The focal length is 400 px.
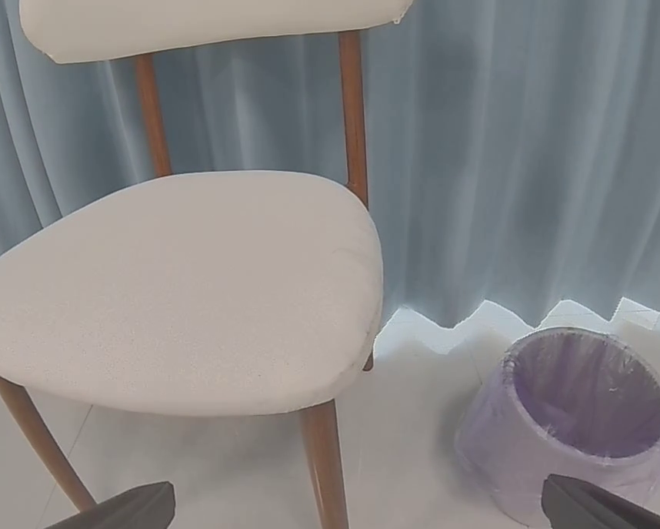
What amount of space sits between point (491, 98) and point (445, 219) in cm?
22.9

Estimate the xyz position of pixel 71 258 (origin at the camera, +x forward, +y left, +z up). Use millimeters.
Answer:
(339, 243, 8)

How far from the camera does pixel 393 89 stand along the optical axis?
1.962 ft

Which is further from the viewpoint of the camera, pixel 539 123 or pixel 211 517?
pixel 539 123

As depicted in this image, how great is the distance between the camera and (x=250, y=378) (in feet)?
0.722

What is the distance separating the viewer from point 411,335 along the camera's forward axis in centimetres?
85.1

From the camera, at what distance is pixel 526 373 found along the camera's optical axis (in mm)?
482

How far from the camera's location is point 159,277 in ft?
1.008

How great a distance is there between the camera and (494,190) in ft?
2.323

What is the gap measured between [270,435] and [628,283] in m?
0.888

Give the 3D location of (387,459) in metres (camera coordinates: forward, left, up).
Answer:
(0.606, -0.092, -0.319)

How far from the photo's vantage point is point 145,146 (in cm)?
59.6

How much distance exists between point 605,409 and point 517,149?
475mm

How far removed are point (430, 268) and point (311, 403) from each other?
1.981 ft

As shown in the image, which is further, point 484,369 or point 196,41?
point 484,369

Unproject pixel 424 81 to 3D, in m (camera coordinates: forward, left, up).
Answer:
(0.620, -0.153, 0.305)

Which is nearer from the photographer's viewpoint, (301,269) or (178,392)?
(178,392)

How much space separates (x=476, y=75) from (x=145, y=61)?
1.574 ft

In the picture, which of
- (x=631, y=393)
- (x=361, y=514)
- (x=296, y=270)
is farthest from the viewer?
(x=361, y=514)

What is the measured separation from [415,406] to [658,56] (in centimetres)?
80.4

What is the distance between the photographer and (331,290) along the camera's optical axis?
0.929 feet

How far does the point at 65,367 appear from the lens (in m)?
0.230

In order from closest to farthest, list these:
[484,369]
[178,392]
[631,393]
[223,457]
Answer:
[178,392], [631,393], [223,457], [484,369]
